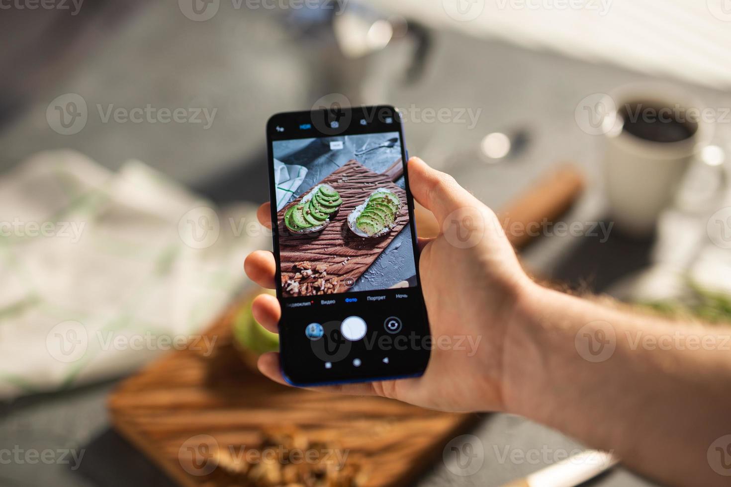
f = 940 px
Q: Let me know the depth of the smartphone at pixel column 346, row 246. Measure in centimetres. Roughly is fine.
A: Approximately 51 cm
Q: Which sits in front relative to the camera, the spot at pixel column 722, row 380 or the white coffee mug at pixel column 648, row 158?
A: The spot at pixel column 722, row 380
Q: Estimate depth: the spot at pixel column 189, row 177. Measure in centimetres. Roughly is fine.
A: Approximately 81 cm
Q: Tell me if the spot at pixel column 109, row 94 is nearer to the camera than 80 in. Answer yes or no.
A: Yes
